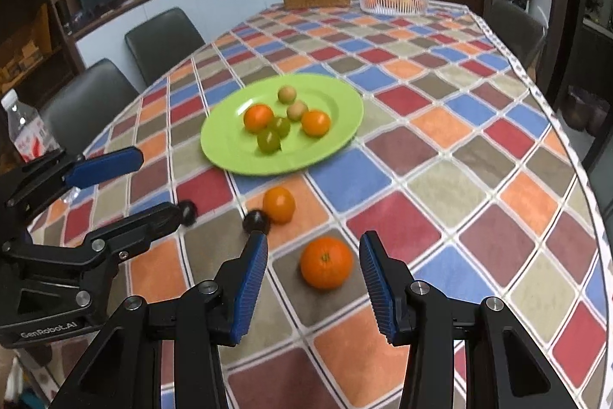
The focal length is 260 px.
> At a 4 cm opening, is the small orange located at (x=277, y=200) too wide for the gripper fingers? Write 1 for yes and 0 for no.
0
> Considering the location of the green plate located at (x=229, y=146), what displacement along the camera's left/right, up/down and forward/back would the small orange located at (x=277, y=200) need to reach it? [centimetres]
7.3 cm to the left, 5.5 cm up, 8.6 cm forward
